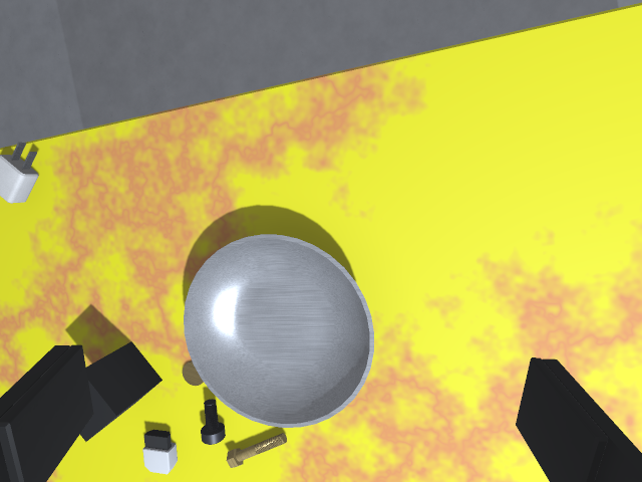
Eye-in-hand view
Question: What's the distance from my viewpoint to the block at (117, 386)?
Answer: Approximately 32.4 cm.

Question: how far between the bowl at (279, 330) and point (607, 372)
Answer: Approximately 22.4 cm.

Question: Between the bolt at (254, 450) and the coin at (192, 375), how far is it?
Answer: Approximately 7.8 cm.

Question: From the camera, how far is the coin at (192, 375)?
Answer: Approximately 35.1 cm.

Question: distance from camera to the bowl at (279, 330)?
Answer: Approximately 32.4 cm.

